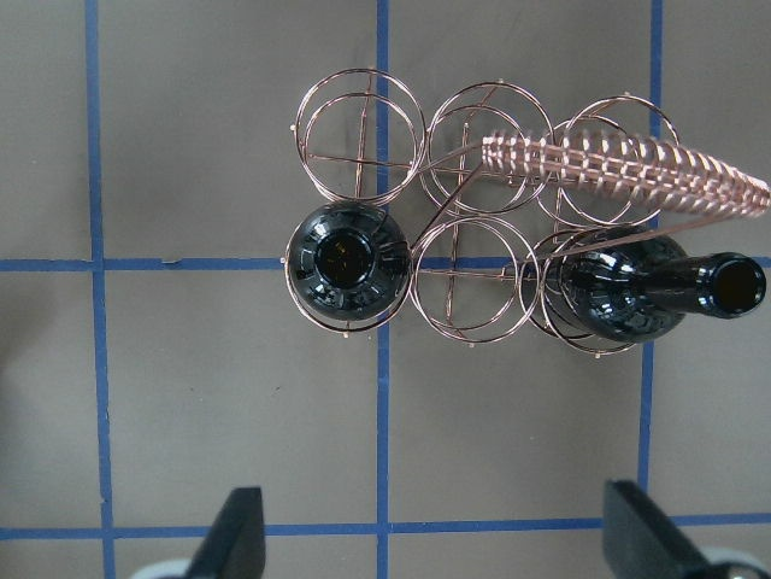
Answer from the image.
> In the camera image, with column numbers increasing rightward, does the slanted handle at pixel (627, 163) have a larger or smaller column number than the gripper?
larger
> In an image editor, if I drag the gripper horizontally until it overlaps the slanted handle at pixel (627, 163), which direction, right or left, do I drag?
right
